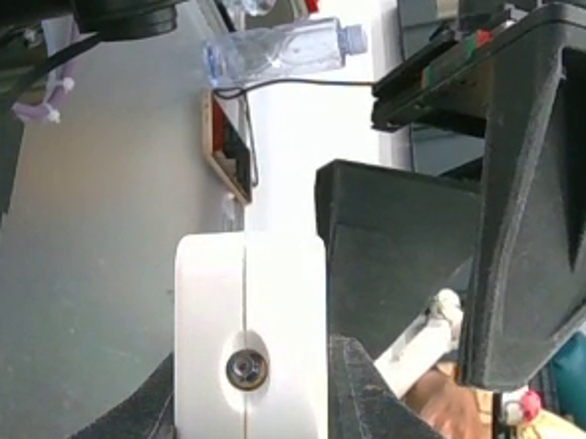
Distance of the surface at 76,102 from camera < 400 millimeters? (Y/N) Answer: N
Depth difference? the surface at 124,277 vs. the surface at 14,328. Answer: Looks like 153 millimeters.
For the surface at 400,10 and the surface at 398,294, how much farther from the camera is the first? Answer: Estimated 2465 millimeters.
